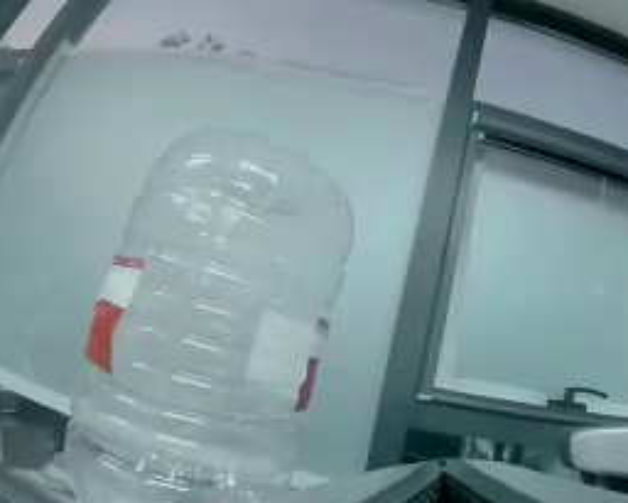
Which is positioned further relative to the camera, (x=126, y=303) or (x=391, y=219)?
(x=391, y=219)

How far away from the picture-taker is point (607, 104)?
1.027 m

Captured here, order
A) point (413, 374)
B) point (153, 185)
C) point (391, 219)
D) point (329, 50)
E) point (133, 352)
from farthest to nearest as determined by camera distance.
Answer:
point (329, 50), point (391, 219), point (413, 374), point (153, 185), point (133, 352)

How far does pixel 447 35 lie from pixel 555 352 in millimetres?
1149

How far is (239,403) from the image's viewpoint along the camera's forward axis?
33.3cm

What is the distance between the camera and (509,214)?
94.7cm

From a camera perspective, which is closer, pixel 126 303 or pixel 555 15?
pixel 126 303

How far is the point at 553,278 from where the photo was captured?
873mm

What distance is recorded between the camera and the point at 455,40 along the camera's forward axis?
1187 mm

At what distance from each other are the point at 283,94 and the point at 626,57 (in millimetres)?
1342

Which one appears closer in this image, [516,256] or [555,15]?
[516,256]

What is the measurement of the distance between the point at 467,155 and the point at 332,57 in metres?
0.605

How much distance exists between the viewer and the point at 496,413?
735mm

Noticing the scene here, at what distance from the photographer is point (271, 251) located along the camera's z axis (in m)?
0.364

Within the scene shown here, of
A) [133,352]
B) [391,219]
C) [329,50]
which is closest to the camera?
[133,352]

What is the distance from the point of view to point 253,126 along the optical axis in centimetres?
119.3

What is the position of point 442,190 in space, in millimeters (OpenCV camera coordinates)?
(324, -165, 914)

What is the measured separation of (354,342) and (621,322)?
2.547 ft

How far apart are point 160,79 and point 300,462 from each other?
133.6cm

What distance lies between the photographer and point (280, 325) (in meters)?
0.356

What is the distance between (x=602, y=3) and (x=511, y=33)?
0.387 metres

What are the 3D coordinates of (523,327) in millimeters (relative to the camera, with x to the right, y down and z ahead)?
(543, 199, 850)

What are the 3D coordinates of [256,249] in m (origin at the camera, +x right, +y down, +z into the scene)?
(-0.054, -0.003, 0.361)
